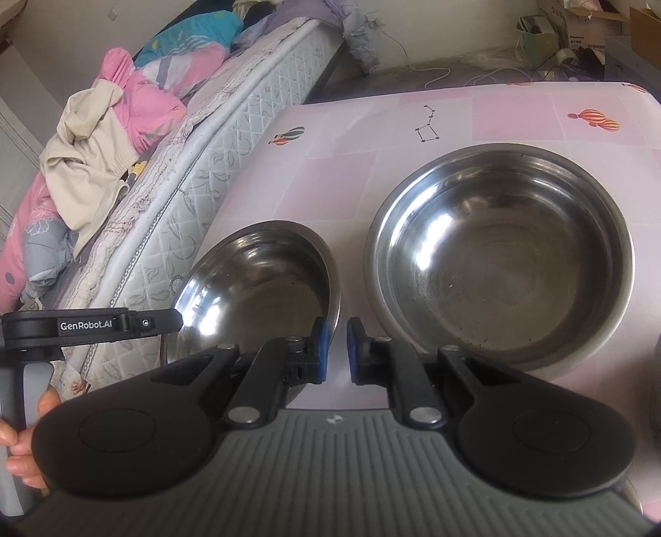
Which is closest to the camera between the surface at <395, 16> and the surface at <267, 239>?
The surface at <267, 239>.
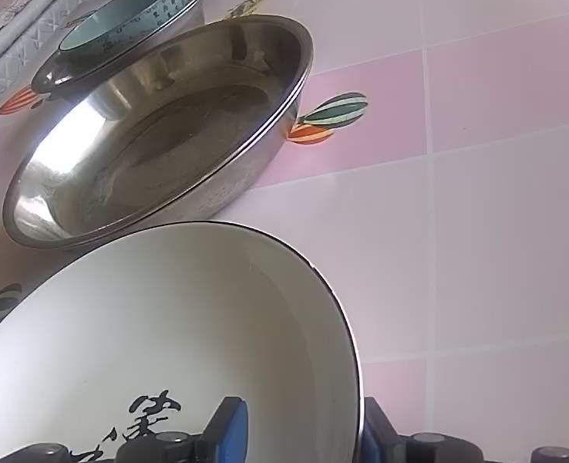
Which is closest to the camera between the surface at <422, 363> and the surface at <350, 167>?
The surface at <422, 363>.
